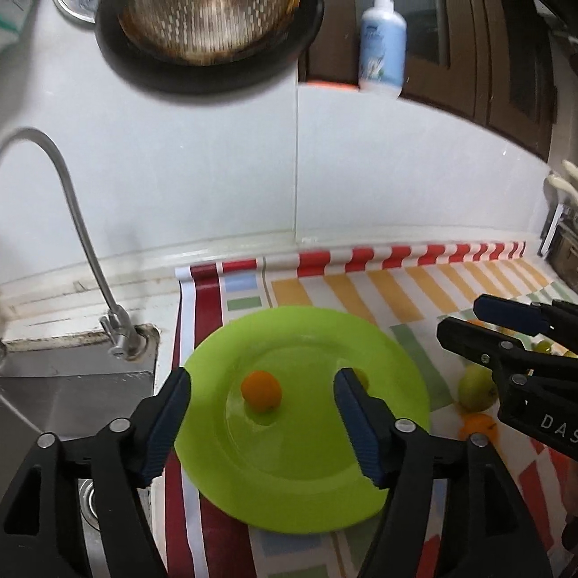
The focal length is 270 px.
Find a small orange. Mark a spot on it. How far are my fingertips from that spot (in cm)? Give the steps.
Where the fingertips would meet: pixel (261, 373), depth ≈ 13.1 cm
Small orange: pixel (261, 390), depth ≈ 20.7 cm
Ahead = object depth - fingertip depth = 20.7 - 13.1 = 7.6 cm
Right of the fingertips ≈ 0.0 cm
Down from the fingertips ≈ 3.4 cm
Distance = √(ahead² + right² + down²) = √(7.6² + 0.0² + 3.4²) = 8.3 cm
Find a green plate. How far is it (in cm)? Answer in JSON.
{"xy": [281, 470], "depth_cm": 17.7}
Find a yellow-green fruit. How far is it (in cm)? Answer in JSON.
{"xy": [476, 386], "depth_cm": 18.1}
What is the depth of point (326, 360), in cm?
25.5
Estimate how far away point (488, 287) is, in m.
0.342
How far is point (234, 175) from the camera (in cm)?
28.5
